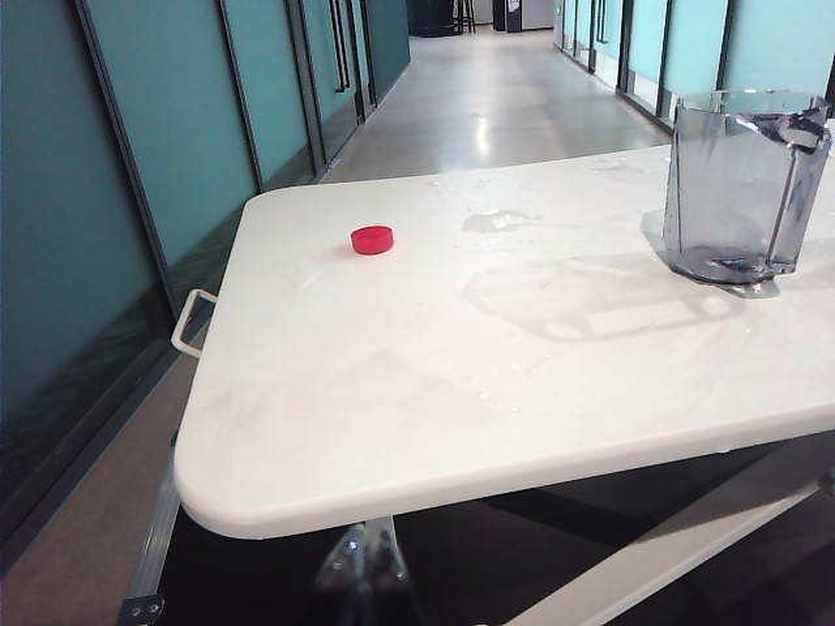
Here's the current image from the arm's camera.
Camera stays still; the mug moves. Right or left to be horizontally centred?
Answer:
Left
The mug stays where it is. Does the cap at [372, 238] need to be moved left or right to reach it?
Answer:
Right
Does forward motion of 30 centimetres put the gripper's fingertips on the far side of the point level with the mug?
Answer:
Yes
